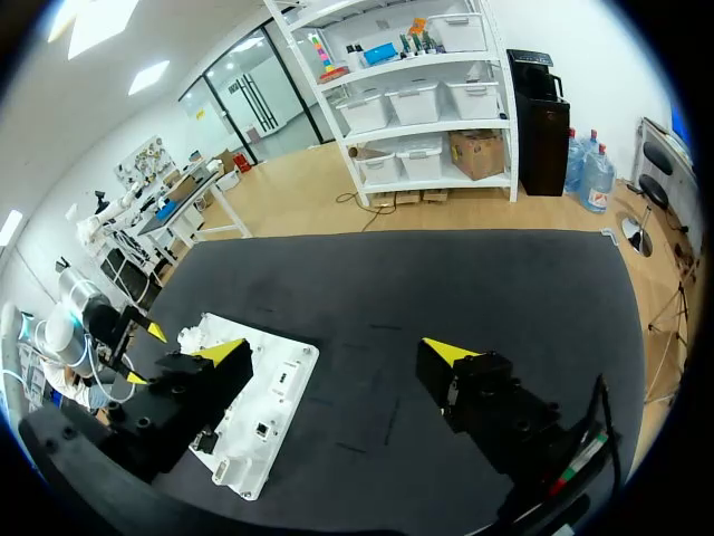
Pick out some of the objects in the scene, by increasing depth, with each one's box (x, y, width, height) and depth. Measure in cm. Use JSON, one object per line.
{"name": "white plastic panel", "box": [180, 314, 139, 186], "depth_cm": 24.1}
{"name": "white storage bin", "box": [446, 82, 53, 37], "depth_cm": 85.2}
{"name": "white storage bin", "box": [385, 79, 53, 46], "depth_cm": 101.9}
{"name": "white metal shelf", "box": [344, 108, 166, 36], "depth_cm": 102.8}
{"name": "cardboard box", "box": [450, 130, 54, 51], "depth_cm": 110.8}
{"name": "white storage bin", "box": [336, 89, 53, 45], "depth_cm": 118.6}
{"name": "white storage bin", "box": [396, 136, 47, 45], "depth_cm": 131.0}
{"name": "white metal shelf", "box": [363, 161, 148, 33], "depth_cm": 132.5}
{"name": "cardboard box", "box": [423, 189, 25, 13], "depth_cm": 143.2}
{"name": "white storage bin", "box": [355, 152, 47, 32], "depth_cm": 149.1}
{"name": "cardboard box", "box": [166, 175, 30, 28], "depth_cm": 152.2}
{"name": "cardboard box", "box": [215, 150, 20, 24], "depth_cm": 322.2}

